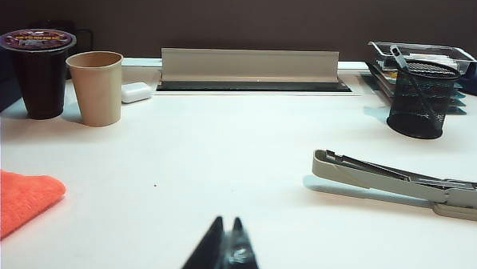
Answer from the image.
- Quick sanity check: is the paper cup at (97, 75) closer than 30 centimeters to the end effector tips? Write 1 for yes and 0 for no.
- 0
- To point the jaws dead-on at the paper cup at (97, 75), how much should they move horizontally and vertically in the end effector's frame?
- left 21.5 centimeters, down 14.5 centimeters
